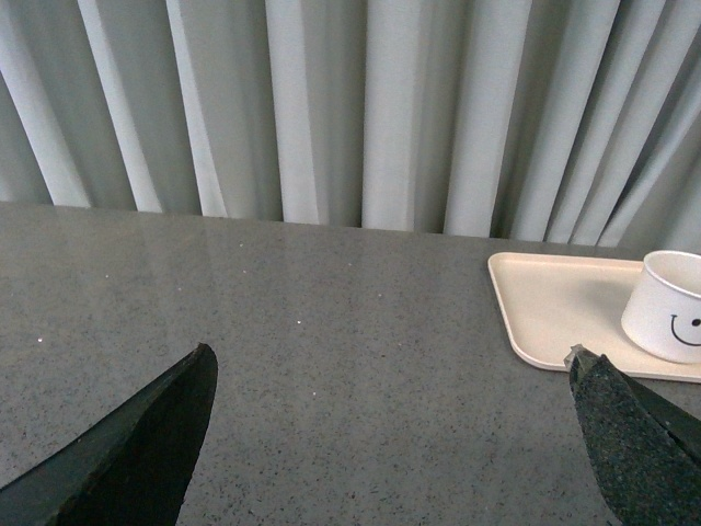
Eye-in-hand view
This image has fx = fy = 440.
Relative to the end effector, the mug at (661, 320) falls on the right.
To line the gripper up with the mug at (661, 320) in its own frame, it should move 287 mm to the right and 178 mm down.
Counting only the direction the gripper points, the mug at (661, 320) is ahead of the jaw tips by 254 mm.
